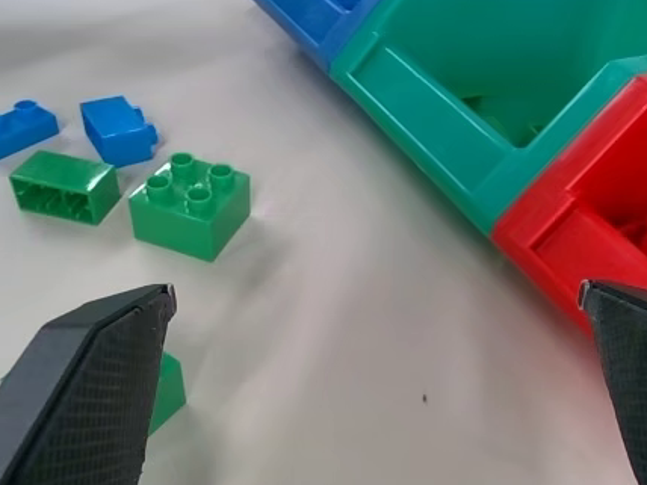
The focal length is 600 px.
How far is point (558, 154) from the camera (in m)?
0.188
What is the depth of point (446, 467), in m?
0.159
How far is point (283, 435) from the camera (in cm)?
16.2
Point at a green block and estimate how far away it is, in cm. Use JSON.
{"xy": [188, 209], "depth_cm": 20.6}
